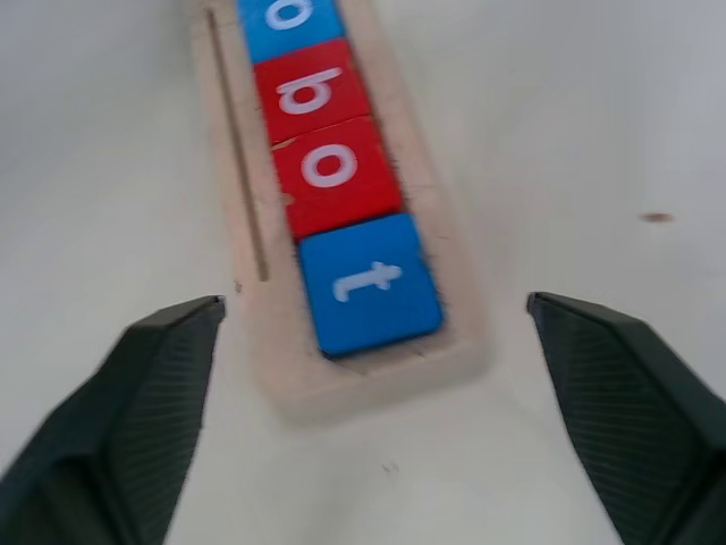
Tell me the distance from the viewpoint to the wooden tray located at (279, 365).
About 4.6 in.

Please identify which of the spot at (339, 365) and the spot at (543, 320) is nearest the camera.
The spot at (543, 320).

the depth at the spot at (177, 446)?
About 2.9 in.

